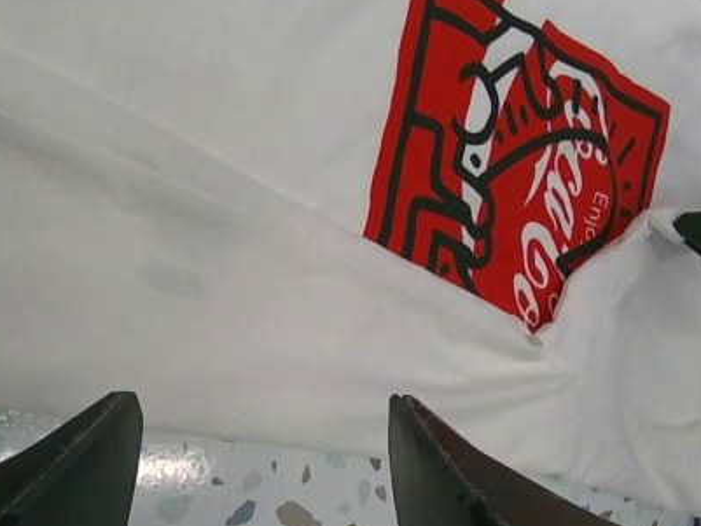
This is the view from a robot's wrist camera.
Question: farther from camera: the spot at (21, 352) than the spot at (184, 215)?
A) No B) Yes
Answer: A)

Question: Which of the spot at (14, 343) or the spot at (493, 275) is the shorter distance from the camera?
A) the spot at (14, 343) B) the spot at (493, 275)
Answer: A)

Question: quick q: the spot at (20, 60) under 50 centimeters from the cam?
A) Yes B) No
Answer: A)

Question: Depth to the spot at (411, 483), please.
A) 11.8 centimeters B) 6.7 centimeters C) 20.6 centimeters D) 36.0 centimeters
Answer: A)

